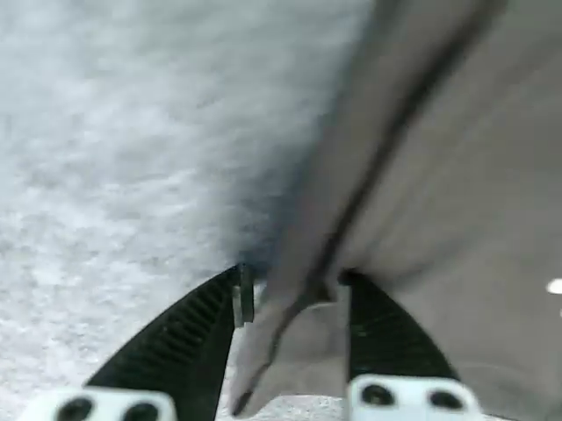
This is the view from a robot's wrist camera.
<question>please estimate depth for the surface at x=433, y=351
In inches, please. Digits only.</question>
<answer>3.5</answer>
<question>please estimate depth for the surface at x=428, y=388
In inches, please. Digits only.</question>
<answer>3.0</answer>
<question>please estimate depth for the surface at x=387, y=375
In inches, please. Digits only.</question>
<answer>3.2</answer>
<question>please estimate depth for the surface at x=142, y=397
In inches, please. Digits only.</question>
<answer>2.9</answer>
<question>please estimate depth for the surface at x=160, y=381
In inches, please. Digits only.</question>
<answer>3.2</answer>
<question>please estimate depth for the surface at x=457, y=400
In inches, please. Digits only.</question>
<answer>2.9</answer>
